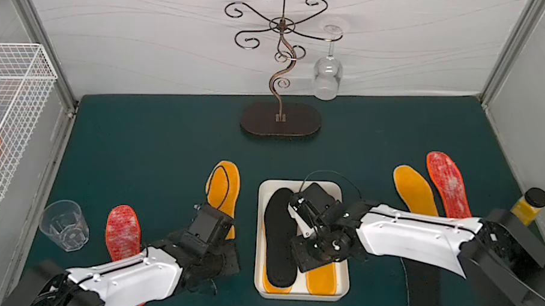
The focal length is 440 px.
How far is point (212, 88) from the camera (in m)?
1.268
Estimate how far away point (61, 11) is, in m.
1.046
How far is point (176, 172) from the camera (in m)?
1.085
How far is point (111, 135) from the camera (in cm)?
116.8
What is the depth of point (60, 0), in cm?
103.0
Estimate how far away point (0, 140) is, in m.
0.653
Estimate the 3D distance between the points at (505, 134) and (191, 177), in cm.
86.8
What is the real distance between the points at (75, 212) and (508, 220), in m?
0.818
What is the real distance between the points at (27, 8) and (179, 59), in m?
0.370
